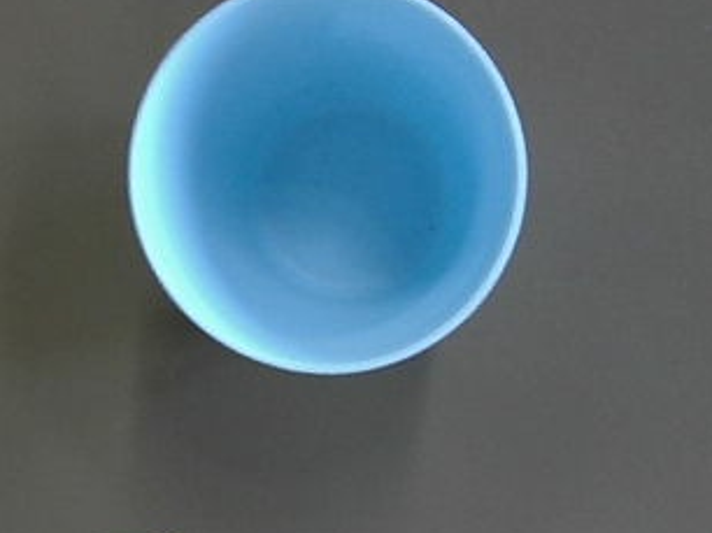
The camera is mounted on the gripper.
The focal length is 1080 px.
The spot at <568, 508> further away than the spot at <187, 84>? Return a boolean.
True
dist the spot at <80, 57> to the spot at <187, 84>? Tell me briefly.
About 9.0 centimetres, straight-line.
What's the z-distance of the spot at <529, 33> from the camera? Tell me briefly.
Close to 28.8 centimetres.
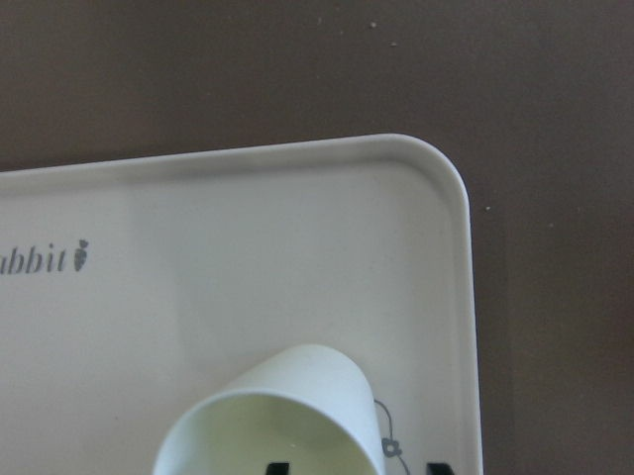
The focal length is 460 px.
dist the spot at <244, 59> to the spot at <577, 25>? Tell me briefly.
About 14.9 centimetres, straight-line.
What's the z-distance of the spot at <244, 59> from the camera? Tell me briefly.
Close to 22.2 centimetres.
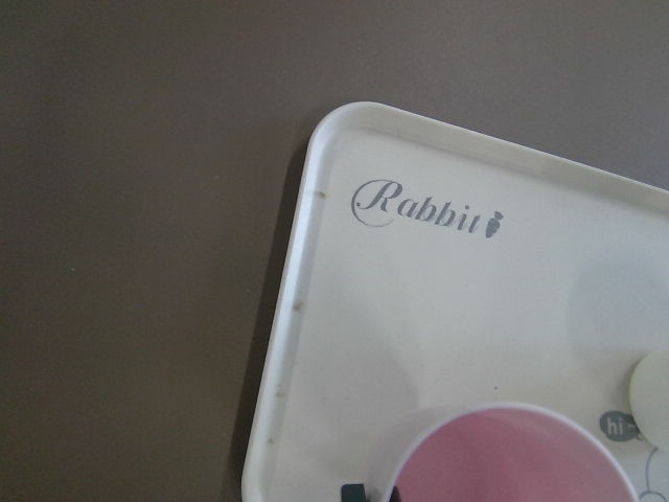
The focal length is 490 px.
dist the spot at <592, 395> to the spot at <127, 428>? Tell me briefly.
About 24.1 centimetres, straight-line.
What's the z-distance of the spot at <127, 428> from the camera? Tell me briefly.
Close to 21.3 centimetres.
